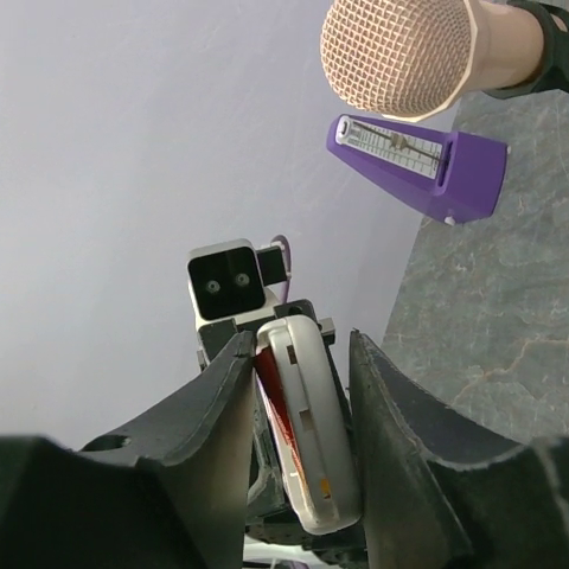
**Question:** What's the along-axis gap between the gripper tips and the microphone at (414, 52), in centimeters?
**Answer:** 6.8 centimeters

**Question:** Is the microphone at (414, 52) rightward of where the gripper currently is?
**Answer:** Yes

